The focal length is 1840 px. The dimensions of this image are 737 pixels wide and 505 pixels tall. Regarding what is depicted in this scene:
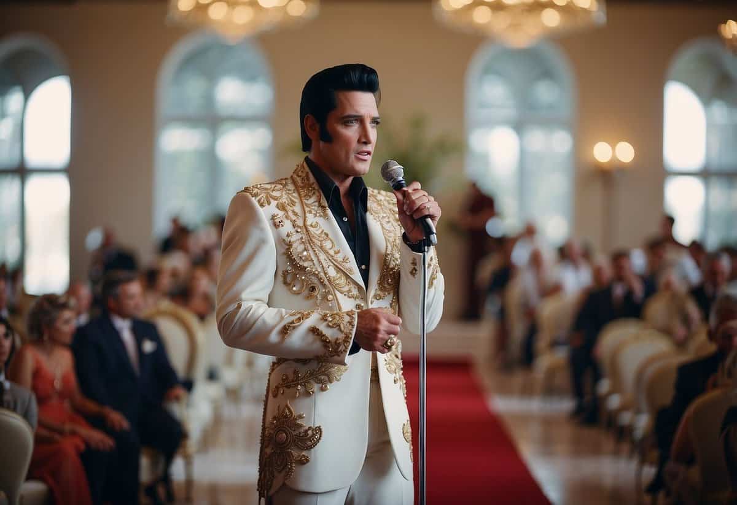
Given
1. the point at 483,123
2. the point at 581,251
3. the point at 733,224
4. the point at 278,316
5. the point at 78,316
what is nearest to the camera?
the point at 278,316

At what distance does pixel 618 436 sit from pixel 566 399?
6.27 meters

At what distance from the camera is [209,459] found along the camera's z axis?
43.5ft

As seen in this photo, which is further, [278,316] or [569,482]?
[569,482]

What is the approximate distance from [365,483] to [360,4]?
25.3m

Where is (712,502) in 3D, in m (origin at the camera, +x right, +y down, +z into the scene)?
(1.45, 1.05, 7.75)

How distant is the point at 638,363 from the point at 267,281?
26.1ft

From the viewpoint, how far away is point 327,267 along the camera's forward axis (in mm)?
4852

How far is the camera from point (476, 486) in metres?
11.1

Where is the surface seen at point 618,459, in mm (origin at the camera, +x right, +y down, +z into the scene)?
(1852, 1536, 13664)

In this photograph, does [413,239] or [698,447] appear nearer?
[413,239]

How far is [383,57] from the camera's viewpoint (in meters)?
29.6

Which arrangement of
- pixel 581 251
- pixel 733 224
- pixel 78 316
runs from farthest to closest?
pixel 581 251 → pixel 733 224 → pixel 78 316

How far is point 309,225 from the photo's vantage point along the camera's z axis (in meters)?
4.91

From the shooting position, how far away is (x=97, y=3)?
29.9 meters

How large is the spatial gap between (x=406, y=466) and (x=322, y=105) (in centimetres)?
97

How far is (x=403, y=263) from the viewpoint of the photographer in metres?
4.95

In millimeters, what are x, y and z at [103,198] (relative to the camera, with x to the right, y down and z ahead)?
(-4236, -864, 29437)

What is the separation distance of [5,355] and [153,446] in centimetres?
273

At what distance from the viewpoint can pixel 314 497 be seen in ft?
15.3

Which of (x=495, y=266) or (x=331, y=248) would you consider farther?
(x=495, y=266)

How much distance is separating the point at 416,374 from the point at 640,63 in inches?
395

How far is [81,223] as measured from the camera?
2925cm
